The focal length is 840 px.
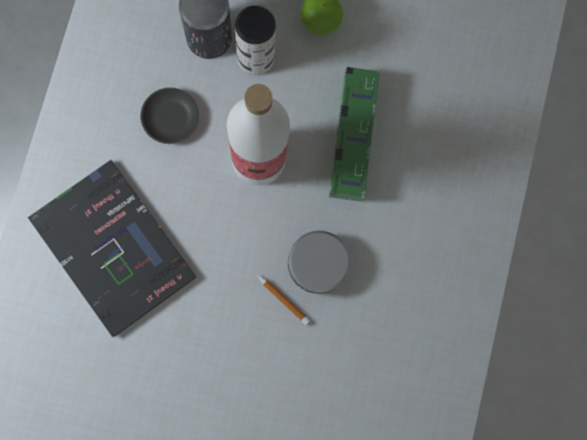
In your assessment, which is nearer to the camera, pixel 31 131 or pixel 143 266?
pixel 143 266

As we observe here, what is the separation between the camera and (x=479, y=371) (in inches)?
45.88

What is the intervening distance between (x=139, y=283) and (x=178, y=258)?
6.2 centimetres

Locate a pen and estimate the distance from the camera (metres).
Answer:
(284, 301), 1.159 metres

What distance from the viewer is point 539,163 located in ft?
6.503

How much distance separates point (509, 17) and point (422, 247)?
1.212 feet

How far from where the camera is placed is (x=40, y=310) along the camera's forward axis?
1.154 m

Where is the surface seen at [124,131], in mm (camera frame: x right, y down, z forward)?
(-240, -126, 1195)

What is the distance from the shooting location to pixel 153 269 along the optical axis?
115.5cm

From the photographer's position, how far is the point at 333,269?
114.3 cm

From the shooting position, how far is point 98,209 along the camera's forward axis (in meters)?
1.164

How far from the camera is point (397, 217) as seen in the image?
3.914ft

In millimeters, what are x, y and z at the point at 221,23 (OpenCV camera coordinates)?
(-94, -258, 1103)

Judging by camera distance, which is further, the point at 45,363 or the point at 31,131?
the point at 31,131

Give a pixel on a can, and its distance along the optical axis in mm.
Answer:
[318, 261], 1144 mm

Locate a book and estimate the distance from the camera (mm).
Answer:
(112,247), 1157 mm

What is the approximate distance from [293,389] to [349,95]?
0.413m

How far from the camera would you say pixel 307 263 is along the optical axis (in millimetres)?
1143

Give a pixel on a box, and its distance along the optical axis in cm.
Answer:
[354,134], 116.7 cm

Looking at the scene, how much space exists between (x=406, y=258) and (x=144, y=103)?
42.9 centimetres
